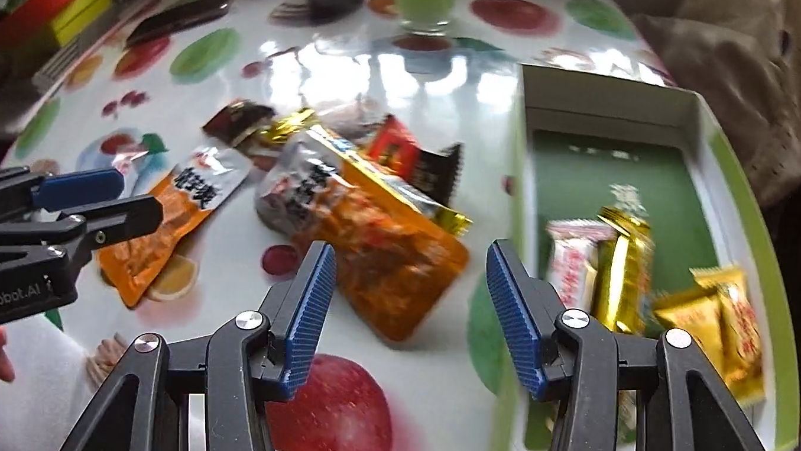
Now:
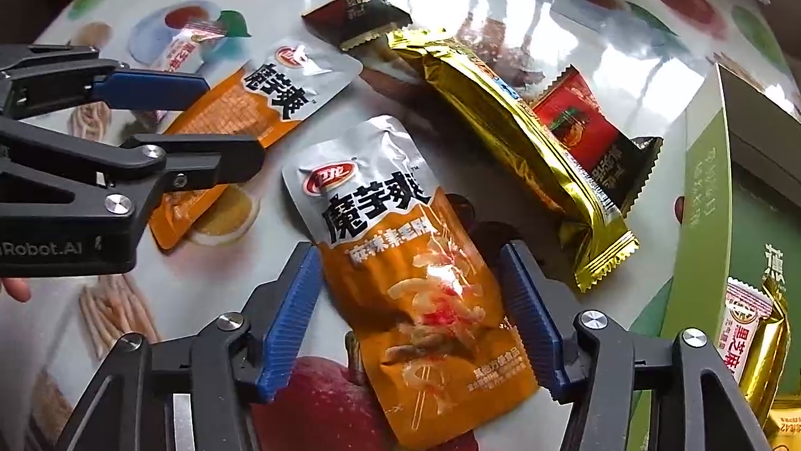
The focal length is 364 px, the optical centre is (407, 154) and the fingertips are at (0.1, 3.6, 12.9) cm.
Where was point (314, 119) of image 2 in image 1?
[223, 206]
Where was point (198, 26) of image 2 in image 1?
[127, 150]
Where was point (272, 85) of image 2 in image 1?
[192, 184]
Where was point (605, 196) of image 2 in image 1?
[427, 198]
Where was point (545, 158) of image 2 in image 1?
[380, 186]
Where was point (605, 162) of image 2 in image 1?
[417, 174]
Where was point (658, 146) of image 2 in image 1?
[461, 149]
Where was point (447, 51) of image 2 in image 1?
[306, 126]
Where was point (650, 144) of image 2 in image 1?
[455, 150]
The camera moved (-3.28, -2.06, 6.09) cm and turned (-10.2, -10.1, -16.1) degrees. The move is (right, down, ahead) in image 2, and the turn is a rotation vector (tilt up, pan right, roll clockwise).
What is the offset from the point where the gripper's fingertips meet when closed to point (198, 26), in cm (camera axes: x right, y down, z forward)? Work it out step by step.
In image 1: (127, 150)
Lens distortion: too large to triangulate
Depth by eye ≈ 17.6 cm
Right of the camera ≈ -12.1 cm
Down from the camera ≈ -7.4 cm
Offset = (right, down, depth) - fingertips = (-12.1, -7.4, 17.6) - (0.1, 3.6, 12.9) = (-12.2, -11.0, 4.7) cm
Between the fingers? no
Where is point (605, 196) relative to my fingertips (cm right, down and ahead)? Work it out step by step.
In image 1: (427, 198)
Lens distortion: too large to triangulate
Depth by eye ≈ 11.4 cm
Right of the camera ≈ 7.0 cm
Down from the camera ≈ 1.5 cm
Offset = (right, down, depth) - fingertips = (7.0, 1.5, 11.4) - (0.1, 3.6, 12.9) = (6.9, -2.1, -1.5) cm
Between the fingers? no
